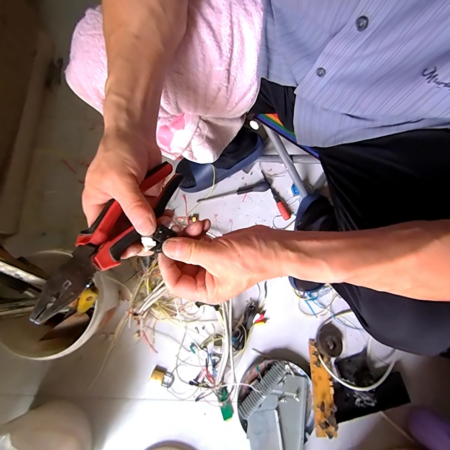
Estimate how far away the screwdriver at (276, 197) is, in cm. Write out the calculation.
Opposite edges: (261, 170), (289, 218)
Physical span across the view ≈ 16.6 cm
Apparent span = sqrt((289 - 261)^2 + (218 - 170)^2) = 56 px
Focal length ≈ 260 px
Distance from the camera = focal length * physical span / apparent span = 260 * 16.6 / 56 = 77.1 cm
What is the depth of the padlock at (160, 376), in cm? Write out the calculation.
Opposite edges: (152, 371), (173, 382)
Physical span across the view ≈ 6.1 cm
Apparent span = sqrt((173 - 152)^2 + (382 - 371)^2) = 24 px
Distance from the camera = focal length * physical span / apparent span = 260 * 6.1 / 24 = 66.1 cm
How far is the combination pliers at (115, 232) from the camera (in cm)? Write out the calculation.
Opposite edges: (172, 168), (33, 322)
Physical span across the view ≈ 20.6 cm
Apparent span = sqrt((172 - 33)^2 + (322 - 168)^2) = 207 px
Distance from the camera = focal length * physical span / apparent span = 260 * 20.6 / 207 = 25.9 cm
